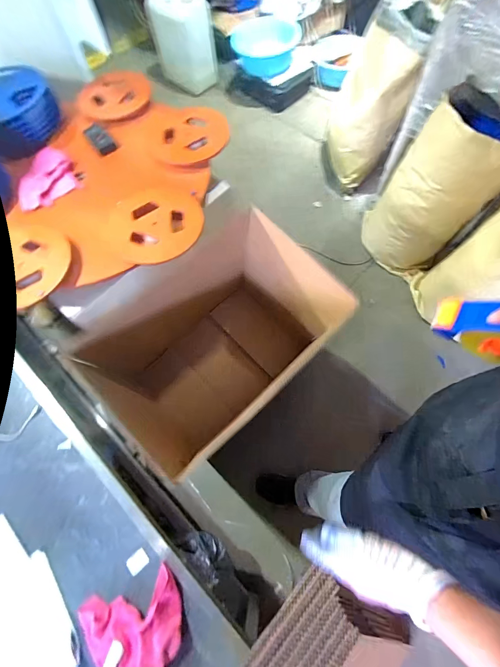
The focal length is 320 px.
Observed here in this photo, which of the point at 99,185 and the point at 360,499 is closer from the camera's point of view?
the point at 360,499

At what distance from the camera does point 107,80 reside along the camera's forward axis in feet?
3.584

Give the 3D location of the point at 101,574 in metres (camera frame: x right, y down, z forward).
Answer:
(-0.305, 0.492, 0.646)

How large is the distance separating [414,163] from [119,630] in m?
1.398

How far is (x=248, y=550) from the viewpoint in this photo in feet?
3.380

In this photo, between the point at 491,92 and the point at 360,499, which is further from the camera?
the point at 491,92

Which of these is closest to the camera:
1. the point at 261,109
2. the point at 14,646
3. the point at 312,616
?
the point at 312,616

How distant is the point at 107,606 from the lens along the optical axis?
2.007 feet

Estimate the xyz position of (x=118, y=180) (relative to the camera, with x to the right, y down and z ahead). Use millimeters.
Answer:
(-429, -499, 1027)

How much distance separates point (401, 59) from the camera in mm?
1116

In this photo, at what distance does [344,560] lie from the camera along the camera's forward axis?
37.5cm

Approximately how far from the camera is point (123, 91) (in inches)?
43.32

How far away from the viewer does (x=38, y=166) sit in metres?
1.010

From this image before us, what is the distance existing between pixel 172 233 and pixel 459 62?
0.997 metres

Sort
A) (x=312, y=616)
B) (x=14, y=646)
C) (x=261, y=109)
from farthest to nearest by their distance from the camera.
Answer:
(x=261, y=109) → (x=14, y=646) → (x=312, y=616)

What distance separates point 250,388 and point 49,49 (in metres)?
1.466

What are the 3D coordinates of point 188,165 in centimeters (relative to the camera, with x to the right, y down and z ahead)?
(-19.5, -53.4, 100.5)

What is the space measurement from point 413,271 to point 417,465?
3.382 feet

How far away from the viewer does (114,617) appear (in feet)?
1.964

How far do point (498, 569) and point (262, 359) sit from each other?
930 mm

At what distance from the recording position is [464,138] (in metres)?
0.907

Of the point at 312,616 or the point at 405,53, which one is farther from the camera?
the point at 405,53

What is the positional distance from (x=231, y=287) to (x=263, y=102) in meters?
1.323
